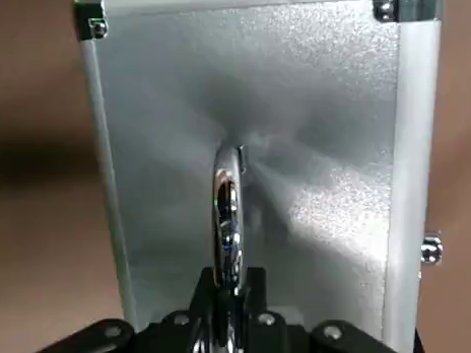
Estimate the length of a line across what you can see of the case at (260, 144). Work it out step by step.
True size ≈ 12.8 cm
Opposite edges: (98, 133), (428, 157)
Size in pixels = √((428 − 98)² + (157 − 133)²) = 331 px
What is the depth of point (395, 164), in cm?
13.8
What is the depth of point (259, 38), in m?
0.139
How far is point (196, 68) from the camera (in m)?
0.147
